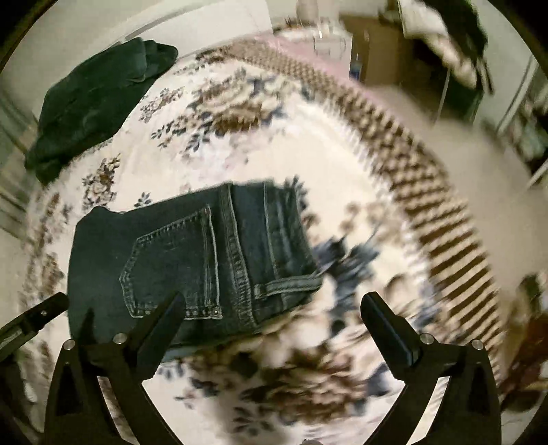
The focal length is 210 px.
Prompt: what depth is the surface at (380, 73) at
Response: 107.5cm.

Prompt: Tell me how far it is between the surface at (196, 397) and the surface at (355, 211).
Response: 38.3cm.

Prompt: How far is the surface at (345, 337) from where the picture was taken?
Response: 24.5cm.

Prompt: Which of the surface at (196, 397) and the surface at (324, 142) is at the front, depth-wise?
Response: The surface at (196, 397).

Prompt: The surface at (221, 74) is how far from the camera?
Response: 58.3cm.

